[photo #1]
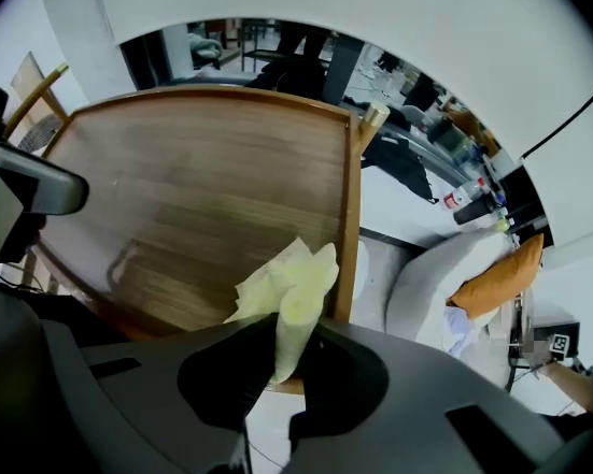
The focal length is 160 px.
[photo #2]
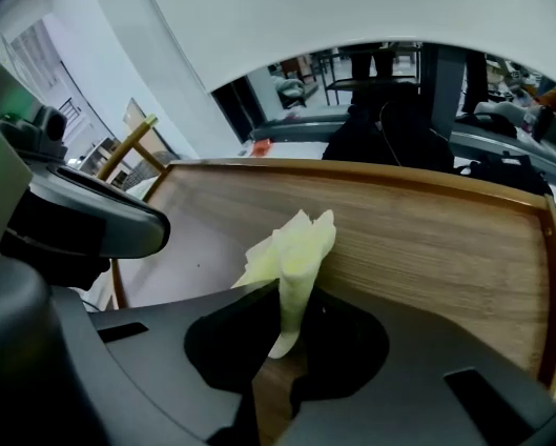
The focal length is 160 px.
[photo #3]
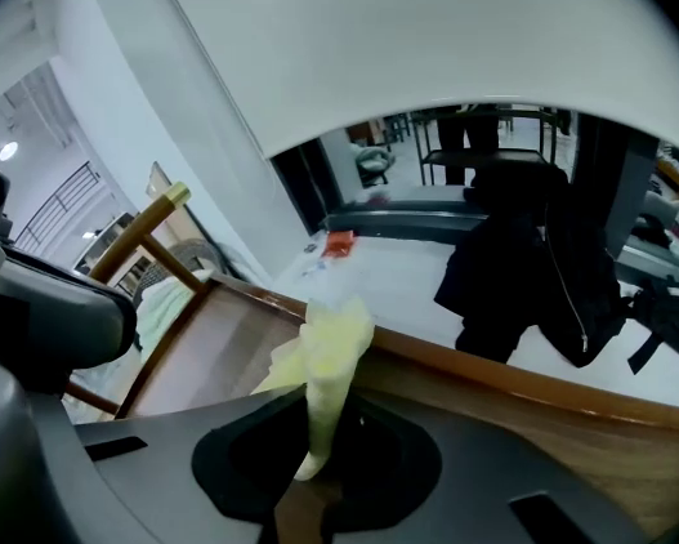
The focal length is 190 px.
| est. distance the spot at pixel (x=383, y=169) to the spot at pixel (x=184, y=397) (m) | 1.40 |
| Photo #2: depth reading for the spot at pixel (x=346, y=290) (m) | 0.10 |
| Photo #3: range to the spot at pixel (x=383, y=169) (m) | 1.20 |
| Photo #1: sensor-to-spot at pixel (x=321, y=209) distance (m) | 0.15 |
